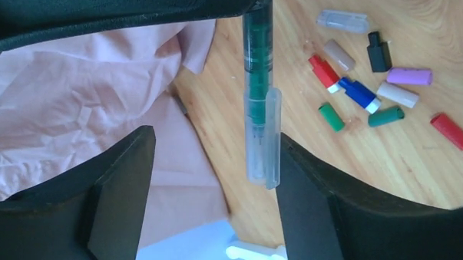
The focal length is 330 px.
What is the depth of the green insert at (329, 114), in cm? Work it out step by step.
Actual size ≈ 3.2 cm
Opposite edges: (322, 104), (341, 129)
Size in the image = √((341 − 322)² + (129 − 104)²) = 31 px
Depth = focal length × actual size / size in the image = 330 × 3.2 / 31 = 34.1 cm
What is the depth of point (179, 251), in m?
0.666
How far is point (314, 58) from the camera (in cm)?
32.1
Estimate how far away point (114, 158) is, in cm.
10.3
